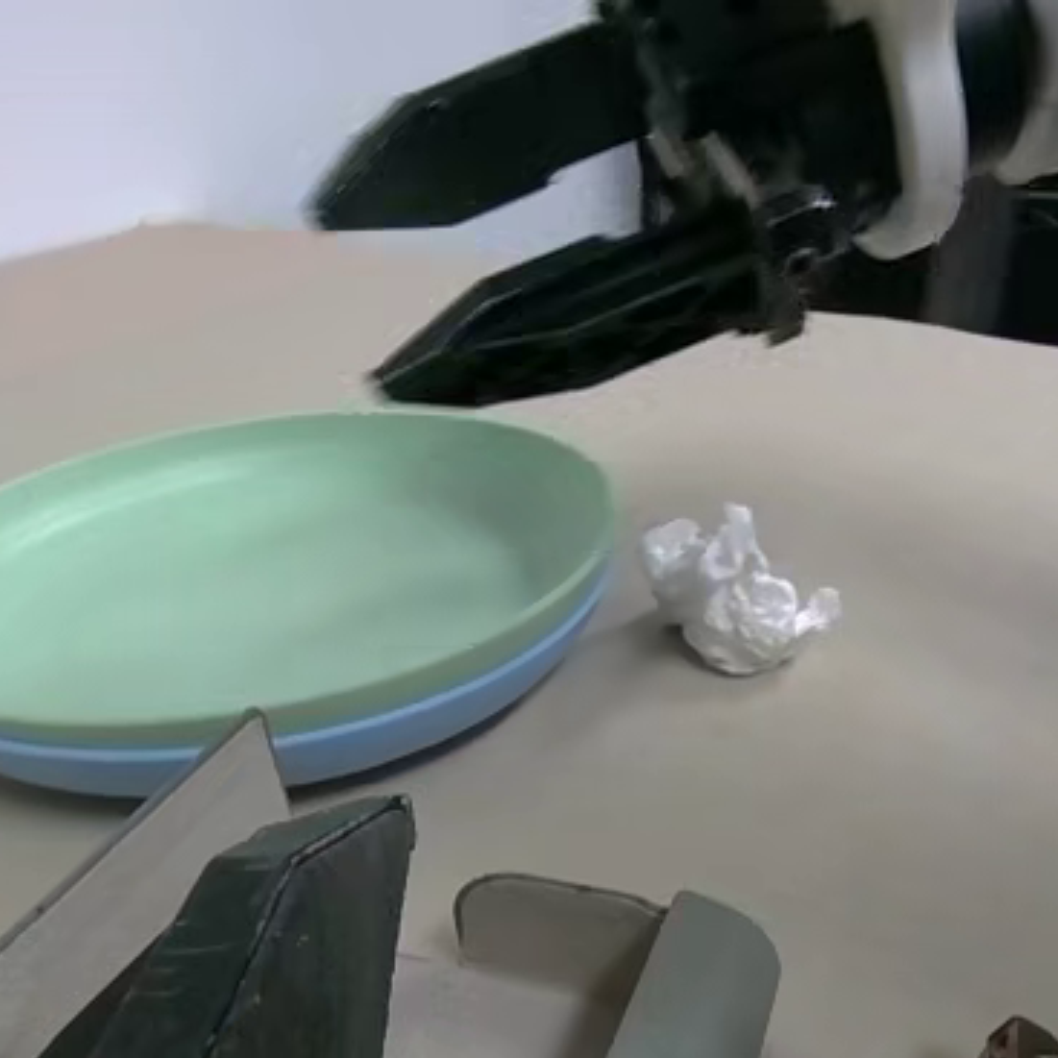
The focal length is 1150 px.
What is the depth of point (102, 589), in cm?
32.3
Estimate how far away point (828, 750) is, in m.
0.27
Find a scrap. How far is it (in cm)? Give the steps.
Pixel: (736, 586)
Opposite edges: (683, 635), (765, 553)
Apparent size = √((765 − 683)² + (635 − 553)²) = 116 px
Real size ≈ 3.3 cm
Distance from the camera = focal length × real size ÷ apparent size = 1150 × 3.3 ÷ 116 = 32.7 cm
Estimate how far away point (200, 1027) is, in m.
0.06
